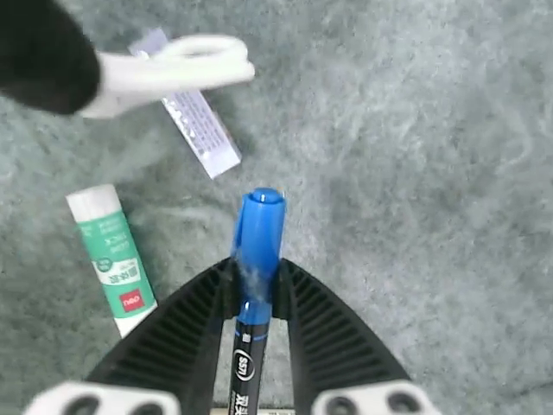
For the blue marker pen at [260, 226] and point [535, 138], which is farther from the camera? point [535, 138]
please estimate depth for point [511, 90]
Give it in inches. around 7.1 in
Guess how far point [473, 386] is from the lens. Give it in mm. around 208 mm
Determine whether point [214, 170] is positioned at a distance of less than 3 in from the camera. no
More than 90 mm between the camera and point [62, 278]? yes
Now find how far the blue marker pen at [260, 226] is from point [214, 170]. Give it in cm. around 5.7 cm
